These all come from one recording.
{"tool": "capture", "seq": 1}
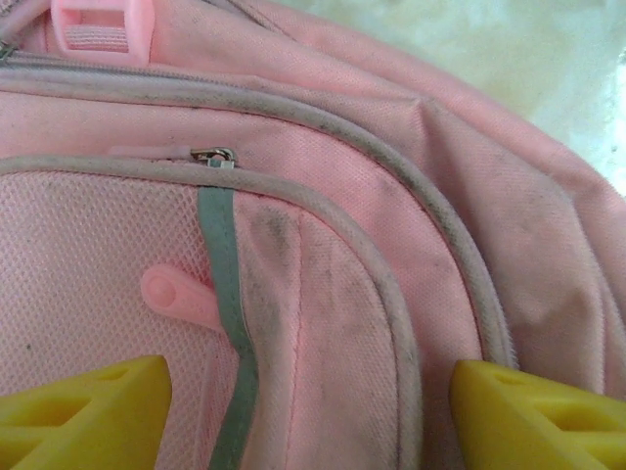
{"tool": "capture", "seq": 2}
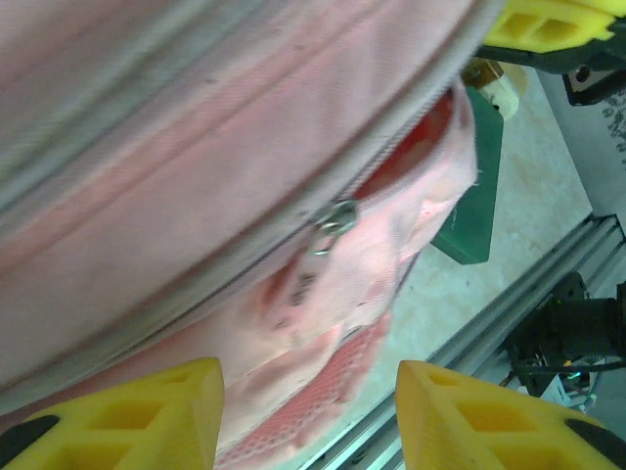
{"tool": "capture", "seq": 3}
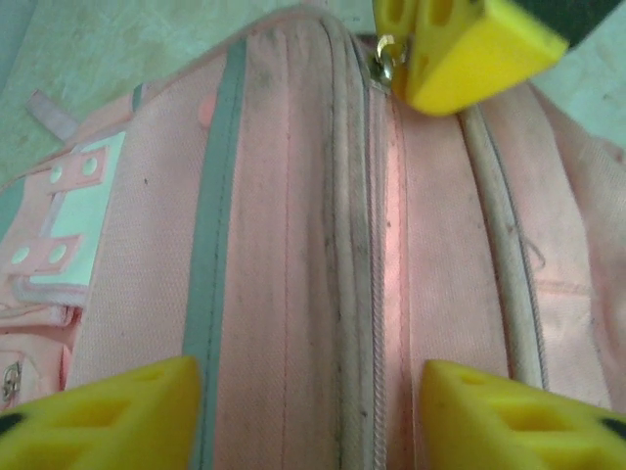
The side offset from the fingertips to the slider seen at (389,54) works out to 1 inch to the right.
